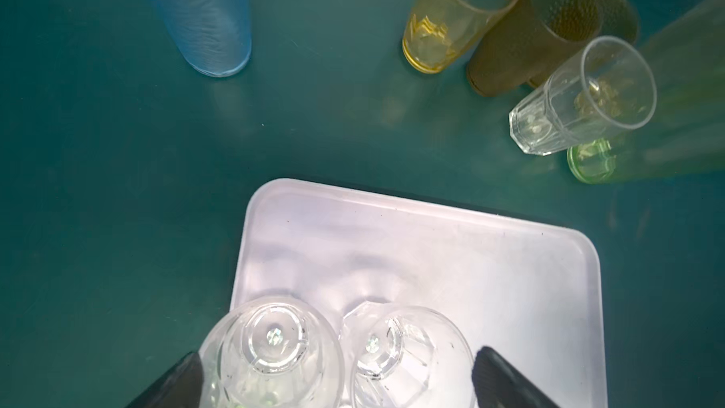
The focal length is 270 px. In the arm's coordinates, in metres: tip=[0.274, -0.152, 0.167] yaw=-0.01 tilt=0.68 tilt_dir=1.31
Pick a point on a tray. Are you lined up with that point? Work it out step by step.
Tray: at (338, 247)
Going straight down, the gripper lands at: (301, 301)
Offset right in the image ≈ 0.035 m
Offset up in the image ≈ 0.044 m
Image right, in the arm's axes = (cos(yaw), sin(yaw)) = (cos(-0.01), sin(-0.01)) = (1.000, -0.010)
Image up, in the arm's axes = (-sin(yaw), cos(yaw)) = (0.010, 1.000)
Move = offset right × image right + offset up × image up = 0.035 × (1.000, -0.010) + 0.044 × (0.010, 1.000) = (0.035, 0.044) m
New position = tip + move = (0.274, -0.152) + (0.035, 0.044) = (0.309, -0.108) m
Distance to move = √(0.035² + 0.044²) = 0.056 m
Lined up (within 0.02 m)? 0.056 ≥ 0.02, so no
